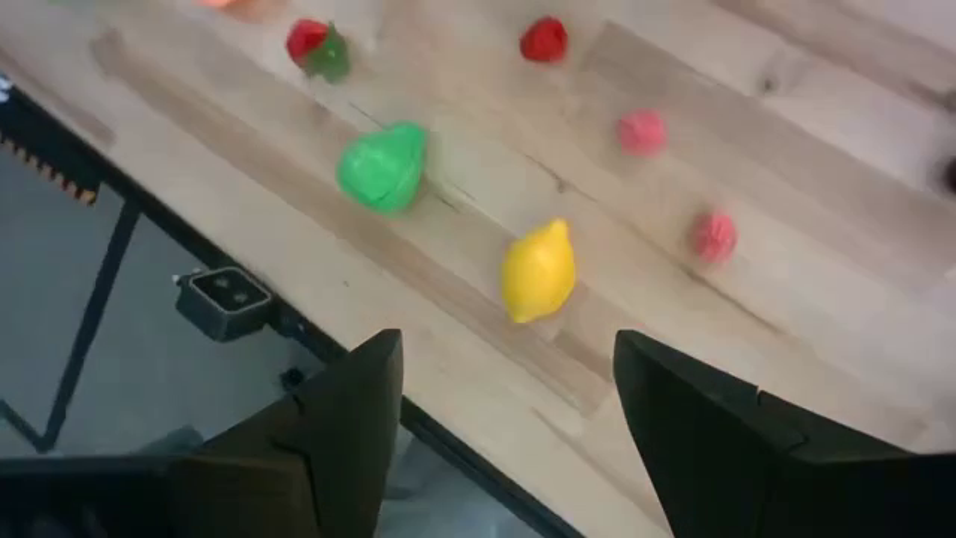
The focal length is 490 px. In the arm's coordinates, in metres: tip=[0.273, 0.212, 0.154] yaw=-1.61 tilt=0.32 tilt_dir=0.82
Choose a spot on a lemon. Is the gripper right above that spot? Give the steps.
Lemon: pixel (539, 269)
Going straight down, the gripper lands at: (572, 255)
Error right in the picture ≈ -0.017 m
Error up in the picture ≈ -0.008 m
Picture right, in the arm's axes = (cos(yaw), sin(yaw)) = (cos(-1.61), sin(-1.61)) = (-0.039, -0.999)
Picture up, in the arm's axes = (-sin(yaw), cos(yaw)) = (0.999, -0.039)
Move = error right × picture right + error up × picture up = -0.017 × (-0.039, -0.999) + (-0.008) × (0.999, -0.039) = (-0.007, 0.017) m
Target = tip + move = (0.273, 0.212) + (-0.007, 0.017) = (0.266, 0.229) m
Length of the move = √((-0.007)² + 0.017²) = 0.018 m
Lined up (within 0.02 m)? 0.018 < 0.02, so yes
